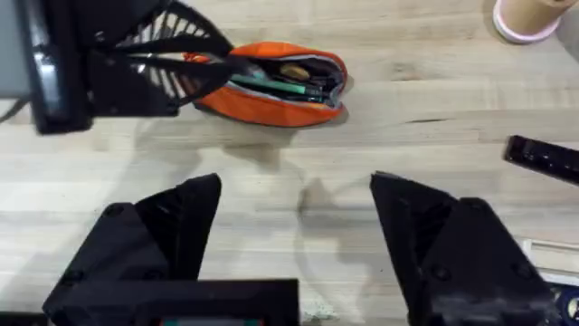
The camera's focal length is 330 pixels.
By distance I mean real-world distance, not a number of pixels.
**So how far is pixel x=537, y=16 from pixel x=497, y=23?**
0.049 metres

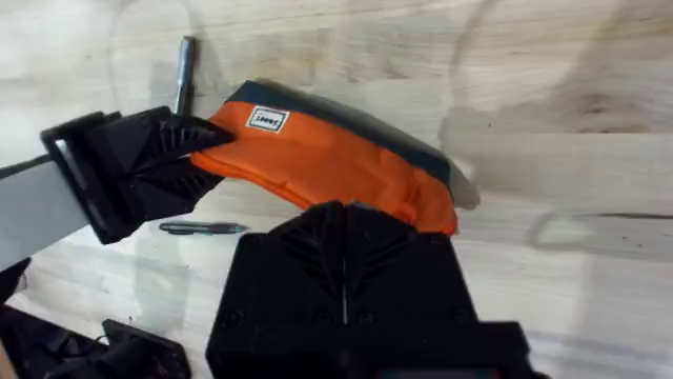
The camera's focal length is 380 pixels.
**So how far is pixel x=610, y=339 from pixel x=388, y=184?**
0.215 metres

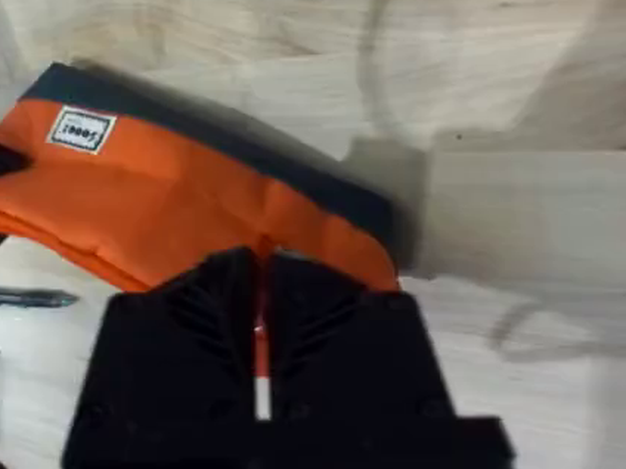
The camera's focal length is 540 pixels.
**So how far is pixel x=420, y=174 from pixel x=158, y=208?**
0.115 metres

